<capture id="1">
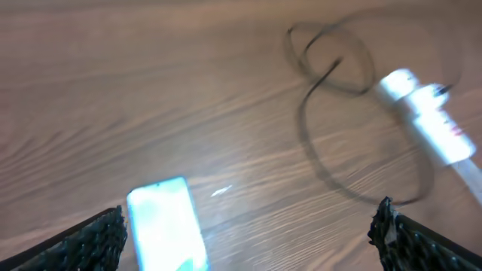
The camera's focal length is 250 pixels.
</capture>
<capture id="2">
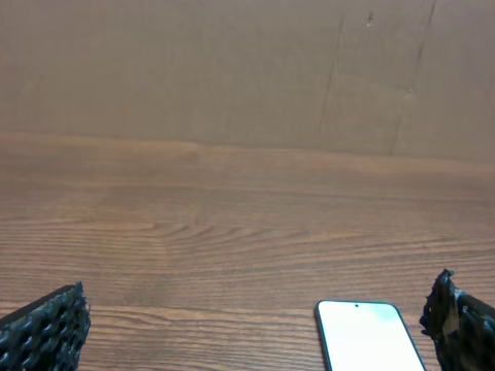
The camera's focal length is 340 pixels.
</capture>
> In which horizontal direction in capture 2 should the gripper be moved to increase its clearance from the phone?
Left.
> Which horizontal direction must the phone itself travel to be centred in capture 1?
Right.
